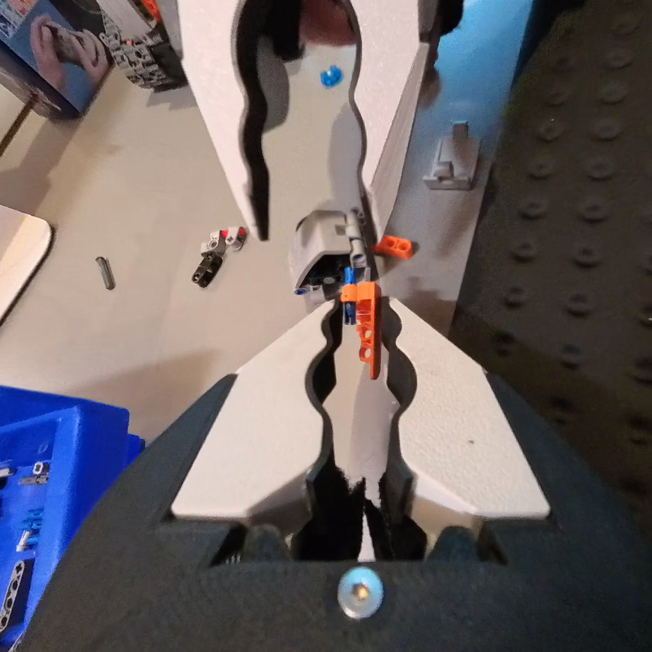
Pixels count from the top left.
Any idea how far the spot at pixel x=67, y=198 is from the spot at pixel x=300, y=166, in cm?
I get 22.9 centimeters.
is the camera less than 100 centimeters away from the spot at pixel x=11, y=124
yes
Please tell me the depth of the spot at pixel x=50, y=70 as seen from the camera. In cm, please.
Around 37.0 centimeters.
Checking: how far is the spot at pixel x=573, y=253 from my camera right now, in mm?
I'd say 142 millimeters.
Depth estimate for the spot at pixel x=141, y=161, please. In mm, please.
It's 329 millimeters away.
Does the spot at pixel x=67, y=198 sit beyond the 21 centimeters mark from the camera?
yes
